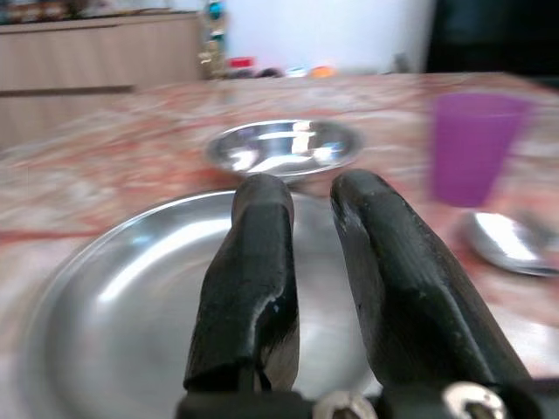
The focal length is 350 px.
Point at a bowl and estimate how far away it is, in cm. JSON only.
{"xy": [288, 148], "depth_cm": 35.8}
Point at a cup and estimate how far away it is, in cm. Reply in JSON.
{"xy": [460, 172], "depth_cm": 27.1}
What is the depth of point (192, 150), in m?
0.474
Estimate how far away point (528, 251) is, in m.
0.224
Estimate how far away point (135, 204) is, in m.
0.337
